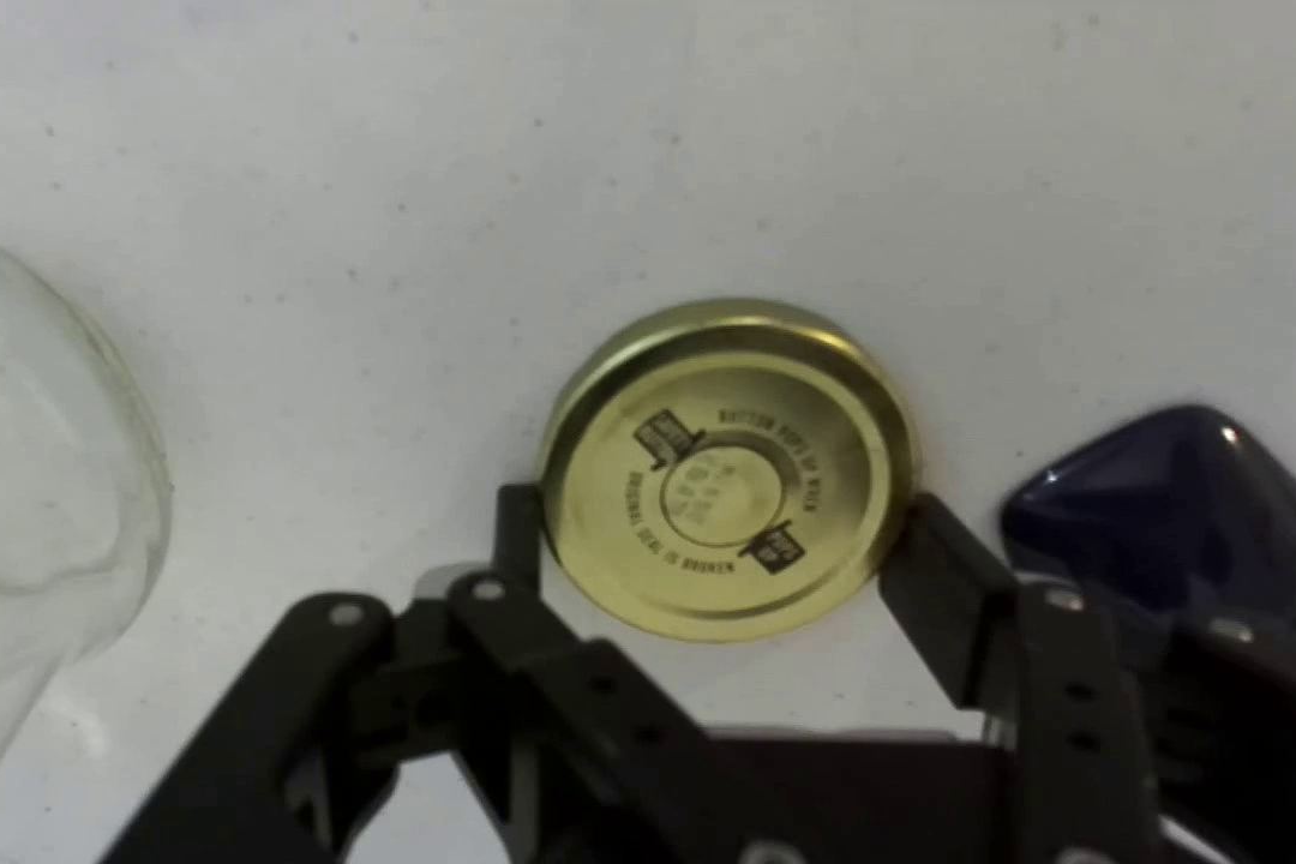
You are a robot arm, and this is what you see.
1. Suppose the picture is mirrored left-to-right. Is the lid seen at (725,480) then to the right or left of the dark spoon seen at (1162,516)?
Right.
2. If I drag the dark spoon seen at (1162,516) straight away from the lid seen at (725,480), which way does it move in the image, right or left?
Right.
